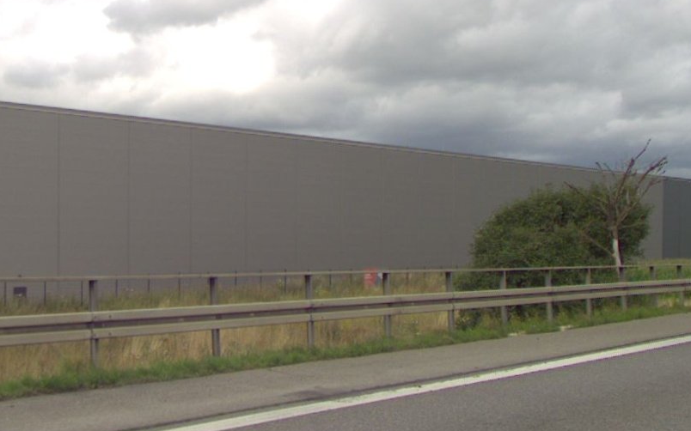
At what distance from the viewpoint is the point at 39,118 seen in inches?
2615

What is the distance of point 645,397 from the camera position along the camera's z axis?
9398mm

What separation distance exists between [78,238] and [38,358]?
44228mm

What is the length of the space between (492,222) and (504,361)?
1964cm

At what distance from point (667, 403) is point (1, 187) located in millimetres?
62410

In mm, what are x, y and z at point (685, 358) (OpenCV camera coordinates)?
(4450, 1876, 12828)

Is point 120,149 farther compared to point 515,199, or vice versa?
point 120,149

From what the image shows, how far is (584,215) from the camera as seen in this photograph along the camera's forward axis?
30.4 meters

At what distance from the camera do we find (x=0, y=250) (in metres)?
63.6

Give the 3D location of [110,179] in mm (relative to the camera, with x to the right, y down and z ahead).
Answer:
(-20332, -3087, 71984)

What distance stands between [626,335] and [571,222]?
1514 centimetres

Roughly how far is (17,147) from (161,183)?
15.2 meters

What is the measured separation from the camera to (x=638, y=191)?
2939 centimetres

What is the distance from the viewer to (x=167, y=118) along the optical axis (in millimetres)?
77148

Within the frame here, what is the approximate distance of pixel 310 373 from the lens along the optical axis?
10199 millimetres

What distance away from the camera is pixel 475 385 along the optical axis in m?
9.63

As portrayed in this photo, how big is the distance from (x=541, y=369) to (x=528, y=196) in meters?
20.2

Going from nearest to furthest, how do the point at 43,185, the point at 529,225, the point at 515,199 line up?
the point at 515,199 < the point at 529,225 < the point at 43,185

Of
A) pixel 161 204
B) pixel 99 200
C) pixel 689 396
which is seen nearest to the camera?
pixel 689 396

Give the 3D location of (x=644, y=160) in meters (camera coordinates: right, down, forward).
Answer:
(9.02, -1.65, 29.59)

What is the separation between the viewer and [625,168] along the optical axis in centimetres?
2921

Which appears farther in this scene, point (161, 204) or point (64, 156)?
point (161, 204)

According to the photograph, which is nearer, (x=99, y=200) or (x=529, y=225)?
(x=529, y=225)
